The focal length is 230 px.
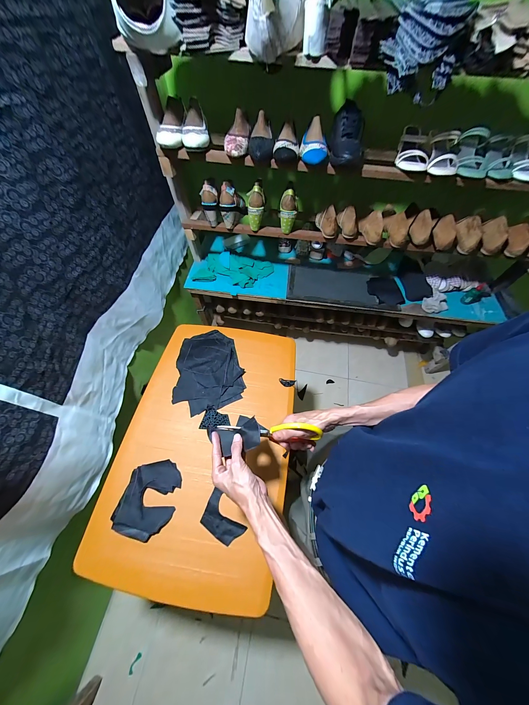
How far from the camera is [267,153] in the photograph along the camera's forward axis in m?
0.72

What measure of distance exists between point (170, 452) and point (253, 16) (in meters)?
1.04

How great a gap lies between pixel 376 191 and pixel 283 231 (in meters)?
0.54

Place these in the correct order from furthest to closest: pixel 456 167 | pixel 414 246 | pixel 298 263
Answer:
pixel 298 263
pixel 414 246
pixel 456 167

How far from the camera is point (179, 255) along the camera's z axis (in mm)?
1185

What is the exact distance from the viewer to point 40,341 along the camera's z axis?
52.4 cm

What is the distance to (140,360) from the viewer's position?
0.96m

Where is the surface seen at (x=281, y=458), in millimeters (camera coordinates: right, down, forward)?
(50, 303, 645)

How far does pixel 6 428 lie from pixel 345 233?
1160 mm

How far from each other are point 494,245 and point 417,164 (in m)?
0.46

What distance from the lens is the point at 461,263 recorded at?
1182mm

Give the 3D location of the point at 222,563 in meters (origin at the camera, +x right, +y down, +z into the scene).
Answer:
(-0.098, 0.491, 0.524)

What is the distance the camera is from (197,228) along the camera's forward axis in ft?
3.21

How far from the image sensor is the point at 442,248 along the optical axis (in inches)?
35.49

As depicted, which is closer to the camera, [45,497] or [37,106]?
[37,106]

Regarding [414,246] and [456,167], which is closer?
[456,167]

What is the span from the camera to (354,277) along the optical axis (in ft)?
3.81

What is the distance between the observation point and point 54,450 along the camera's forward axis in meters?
0.54

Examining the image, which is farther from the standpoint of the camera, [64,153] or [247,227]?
[247,227]

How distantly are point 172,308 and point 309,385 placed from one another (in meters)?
1.00

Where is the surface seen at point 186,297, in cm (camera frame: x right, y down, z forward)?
(-44.8, -31.2, 129.0)

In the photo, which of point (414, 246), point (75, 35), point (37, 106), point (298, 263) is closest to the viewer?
point (37, 106)

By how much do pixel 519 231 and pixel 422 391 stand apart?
3.159ft
